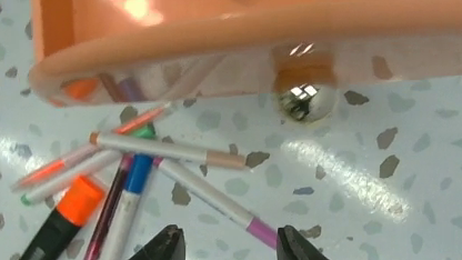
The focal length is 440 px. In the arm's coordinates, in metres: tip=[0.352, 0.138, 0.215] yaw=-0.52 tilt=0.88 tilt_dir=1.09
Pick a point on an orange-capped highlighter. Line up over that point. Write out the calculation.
Orange-capped highlighter: pixel (82, 198)
Where the gripper would land: (244, 203)
Offset right in the image ~ -0.131 m
Offset up in the image ~ 0.005 m
Image right, in the arm's axes = (cos(yaw), sin(yaw)) = (cos(-0.52), sin(-0.52)) = (0.868, -0.497)
Image up, in the arm's axes = (-sin(yaw), cos(yaw)) = (0.497, 0.868)
Move = offset right * image right + offset up * image up = -0.131 * (0.868, -0.497) + 0.005 * (0.497, 0.868) = (-0.111, 0.069) m
New position = tip + move = (0.352, 0.138) + (-0.111, 0.069) = (0.241, 0.207) m
Length of the move = sqrt((-0.111)**2 + 0.069**2) = 0.131 m
Lined up already (within 0.02 m)? 0.131 >= 0.02, so no
